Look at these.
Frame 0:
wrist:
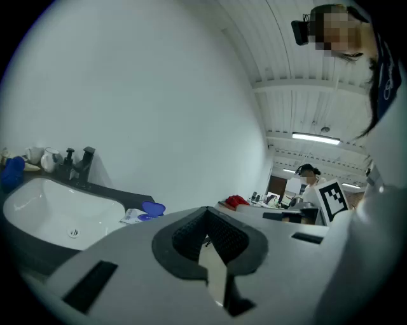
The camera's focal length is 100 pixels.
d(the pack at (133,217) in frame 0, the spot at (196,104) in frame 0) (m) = 0.81
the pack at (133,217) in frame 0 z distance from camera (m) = 0.27
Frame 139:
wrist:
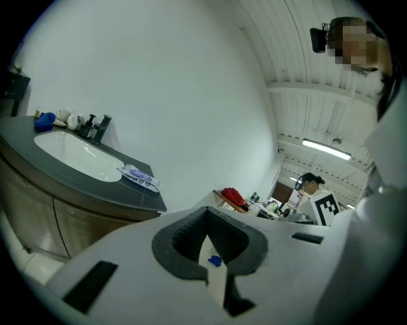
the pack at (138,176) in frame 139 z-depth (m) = 0.39
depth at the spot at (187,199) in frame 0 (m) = 0.80
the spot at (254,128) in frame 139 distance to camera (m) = 1.38
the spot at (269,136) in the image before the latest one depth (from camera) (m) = 2.42
